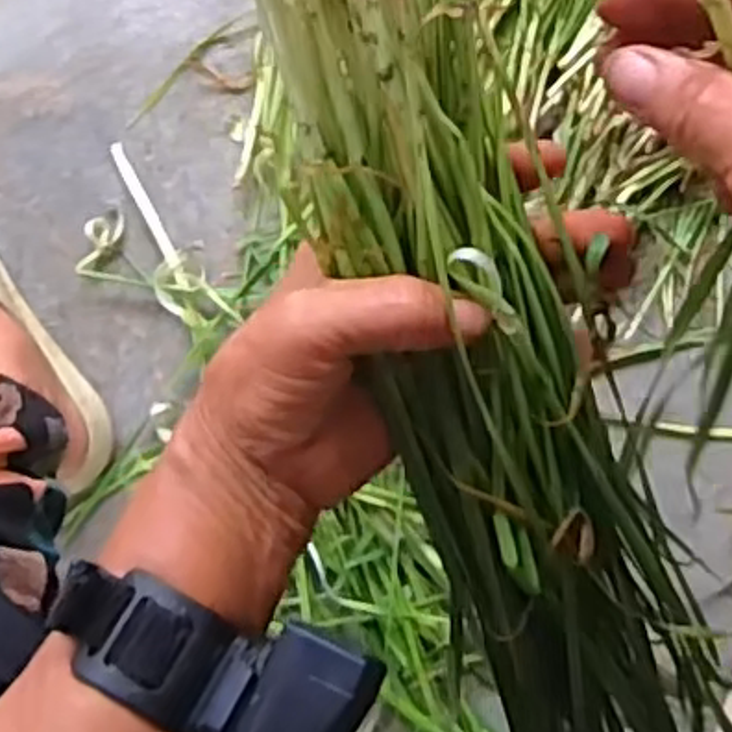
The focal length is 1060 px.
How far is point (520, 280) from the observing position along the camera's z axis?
0.36 m

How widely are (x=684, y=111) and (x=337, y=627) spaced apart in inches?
21.29

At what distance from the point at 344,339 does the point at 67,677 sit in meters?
0.13

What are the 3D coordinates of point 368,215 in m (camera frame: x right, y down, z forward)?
(0.001, -0.048, 0.333)

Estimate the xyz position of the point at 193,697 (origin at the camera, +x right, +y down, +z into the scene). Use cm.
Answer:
(-5.3, 10.2, 33.4)

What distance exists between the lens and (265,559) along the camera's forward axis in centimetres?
35.6

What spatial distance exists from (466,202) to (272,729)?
174mm

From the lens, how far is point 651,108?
301mm

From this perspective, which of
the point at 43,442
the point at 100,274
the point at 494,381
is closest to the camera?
the point at 494,381

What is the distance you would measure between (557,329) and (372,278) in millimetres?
73

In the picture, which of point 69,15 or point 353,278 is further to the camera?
point 69,15

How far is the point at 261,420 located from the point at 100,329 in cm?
48.5

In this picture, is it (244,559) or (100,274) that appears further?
(100,274)

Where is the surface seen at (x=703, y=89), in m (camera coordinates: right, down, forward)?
(0.094, -0.077, 0.288)

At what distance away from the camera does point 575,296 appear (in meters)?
0.36

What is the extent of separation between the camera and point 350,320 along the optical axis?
326mm

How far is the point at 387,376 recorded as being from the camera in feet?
1.19

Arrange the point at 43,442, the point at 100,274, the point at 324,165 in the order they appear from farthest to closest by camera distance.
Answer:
the point at 100,274
the point at 43,442
the point at 324,165

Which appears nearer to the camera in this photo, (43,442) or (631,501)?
(631,501)

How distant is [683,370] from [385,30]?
22.27 inches

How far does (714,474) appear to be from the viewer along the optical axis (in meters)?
0.79

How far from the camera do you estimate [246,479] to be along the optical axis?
35.2cm

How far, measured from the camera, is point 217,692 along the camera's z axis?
339mm
